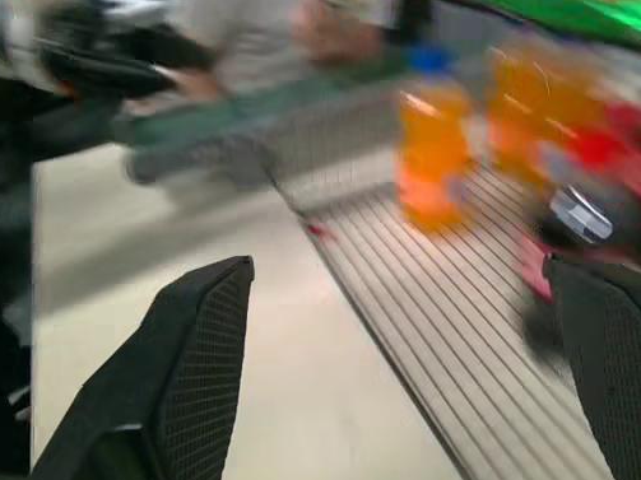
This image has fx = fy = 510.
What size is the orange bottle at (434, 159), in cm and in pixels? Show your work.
Actual size ≈ 15.2 cm
Endpoints: (432, 231), (438, 50)
Size in pixels = √((438 - 432)² + (231 - 50)²) = 181 px
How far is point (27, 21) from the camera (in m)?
0.359
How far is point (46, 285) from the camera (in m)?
0.445
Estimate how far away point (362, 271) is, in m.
0.423
